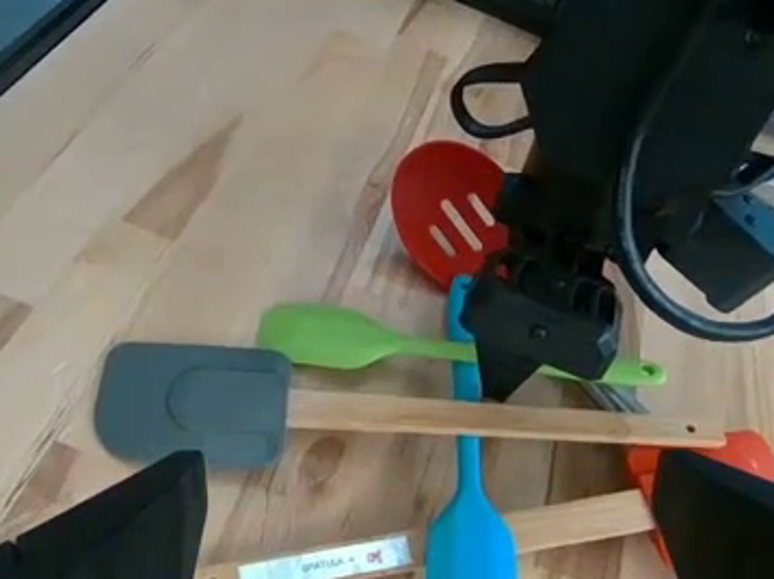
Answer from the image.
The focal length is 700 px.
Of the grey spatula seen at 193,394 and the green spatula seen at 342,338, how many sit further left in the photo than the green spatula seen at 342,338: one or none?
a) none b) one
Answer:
b
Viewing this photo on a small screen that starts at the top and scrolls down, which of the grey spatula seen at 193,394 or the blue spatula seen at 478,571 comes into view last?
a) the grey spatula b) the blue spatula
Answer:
b
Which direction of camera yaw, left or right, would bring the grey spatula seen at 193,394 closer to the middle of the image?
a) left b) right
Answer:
a
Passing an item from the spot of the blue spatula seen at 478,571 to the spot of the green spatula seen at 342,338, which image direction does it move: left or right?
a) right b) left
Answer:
b
